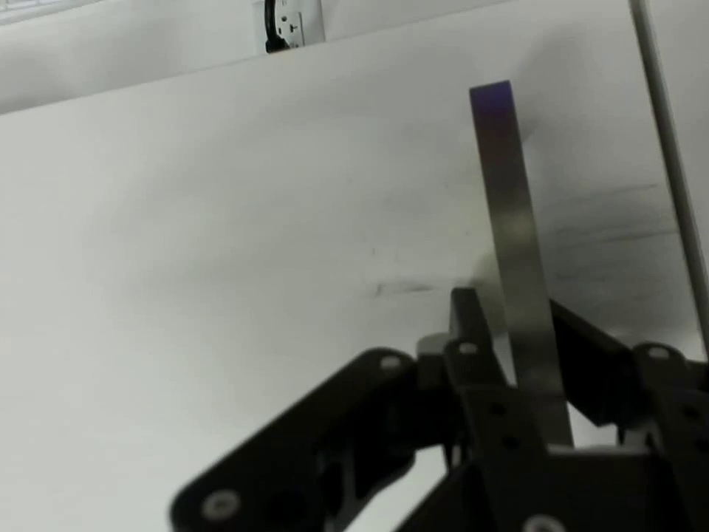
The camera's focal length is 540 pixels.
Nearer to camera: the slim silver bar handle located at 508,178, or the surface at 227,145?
slim silver bar handle located at 508,178
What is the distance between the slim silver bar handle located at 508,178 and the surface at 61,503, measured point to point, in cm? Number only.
20.1
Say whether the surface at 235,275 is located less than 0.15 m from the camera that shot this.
No.
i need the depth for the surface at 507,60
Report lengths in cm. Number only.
18.9
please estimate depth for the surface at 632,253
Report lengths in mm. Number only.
173
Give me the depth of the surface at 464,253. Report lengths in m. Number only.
0.185
